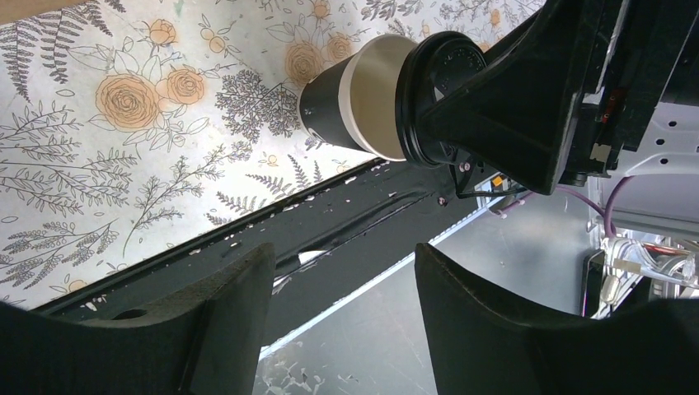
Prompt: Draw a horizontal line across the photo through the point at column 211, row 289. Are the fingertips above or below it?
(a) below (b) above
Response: (b) above

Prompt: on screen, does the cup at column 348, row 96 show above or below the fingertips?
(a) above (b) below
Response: (a) above

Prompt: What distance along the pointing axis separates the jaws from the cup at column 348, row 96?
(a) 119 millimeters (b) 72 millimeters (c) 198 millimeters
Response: (a) 119 millimeters

